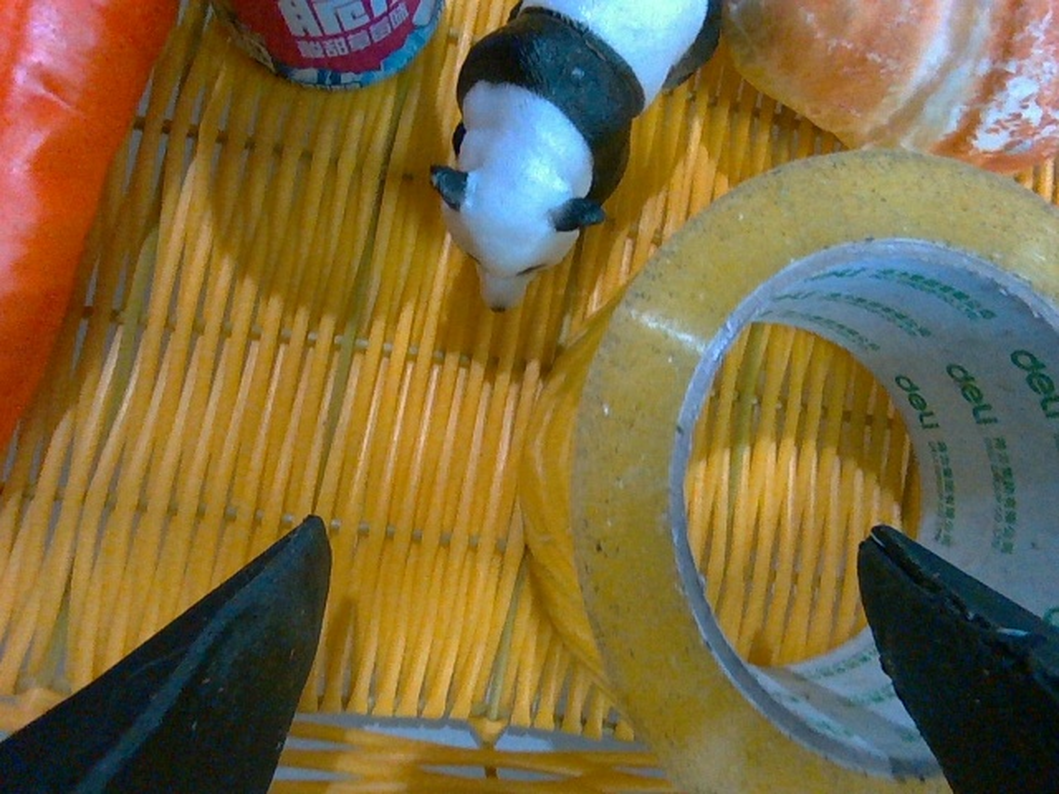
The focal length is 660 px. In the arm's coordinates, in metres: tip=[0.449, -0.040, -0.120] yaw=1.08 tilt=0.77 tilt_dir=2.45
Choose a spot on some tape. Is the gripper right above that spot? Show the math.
Tape: pixel (914, 260)
Spot straight below the gripper: (585, 544)
Error right in the image ≈ 0.051 m
Error up in the image ≈ 0.045 m
Image right, in the arm's axes = (cos(yaw), sin(yaw)) = (cos(1.08), sin(1.08)) = (0.471, 0.882)
Image up, in the arm's axes = (-sin(yaw), cos(yaw)) = (-0.882, 0.471)
Move = error right · image right + error up · image up = 0.051 · (0.471, 0.882) + 0.045 · (-0.882, 0.471) = (-0.016, 0.066) m
Goal = tip + move = (0.449, -0.040) + (-0.016, 0.066) = (0.433, 0.026) m
Distance to move = √((-0.016)² + 0.066²) = 0.068 m
Lined up (within 0.02 m)? 0.068 ≥ 0.02, so no
